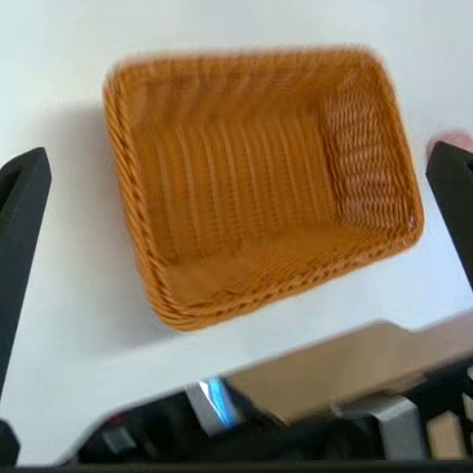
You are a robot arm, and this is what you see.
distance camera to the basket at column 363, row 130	51.9 centimetres
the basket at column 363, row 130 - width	20.0 centimetres
